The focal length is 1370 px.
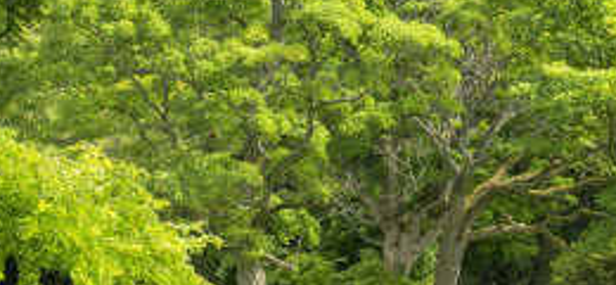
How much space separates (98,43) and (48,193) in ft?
84.6

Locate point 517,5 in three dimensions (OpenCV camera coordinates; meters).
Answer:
(5.83, -3.78, 38.24)

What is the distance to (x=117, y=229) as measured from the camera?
13.9m

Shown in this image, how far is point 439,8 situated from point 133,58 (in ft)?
32.1

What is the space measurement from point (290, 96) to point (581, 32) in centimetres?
834

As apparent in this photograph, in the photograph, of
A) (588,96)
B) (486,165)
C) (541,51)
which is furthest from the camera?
(486,165)

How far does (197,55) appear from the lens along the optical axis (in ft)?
125

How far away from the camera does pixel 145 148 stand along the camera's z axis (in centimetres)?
4142

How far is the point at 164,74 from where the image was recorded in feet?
129

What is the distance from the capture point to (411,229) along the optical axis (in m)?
51.3

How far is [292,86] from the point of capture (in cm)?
3782

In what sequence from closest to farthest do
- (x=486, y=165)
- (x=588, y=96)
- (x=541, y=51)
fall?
1. (x=588, y=96)
2. (x=541, y=51)
3. (x=486, y=165)

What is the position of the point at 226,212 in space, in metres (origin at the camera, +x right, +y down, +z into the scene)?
(-2.42, 2.07, 40.48)

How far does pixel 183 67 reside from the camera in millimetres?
37433

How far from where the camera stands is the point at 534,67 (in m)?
38.2

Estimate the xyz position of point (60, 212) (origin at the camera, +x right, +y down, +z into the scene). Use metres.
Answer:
(-2.38, 0.67, 13.16)

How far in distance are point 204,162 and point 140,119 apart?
4930mm

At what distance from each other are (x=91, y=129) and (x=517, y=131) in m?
13.5

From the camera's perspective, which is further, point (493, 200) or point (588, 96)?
point (493, 200)

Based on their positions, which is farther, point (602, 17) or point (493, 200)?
point (493, 200)

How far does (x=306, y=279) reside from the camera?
5176 centimetres

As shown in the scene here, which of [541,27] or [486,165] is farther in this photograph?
[486,165]

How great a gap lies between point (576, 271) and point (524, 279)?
2020 cm
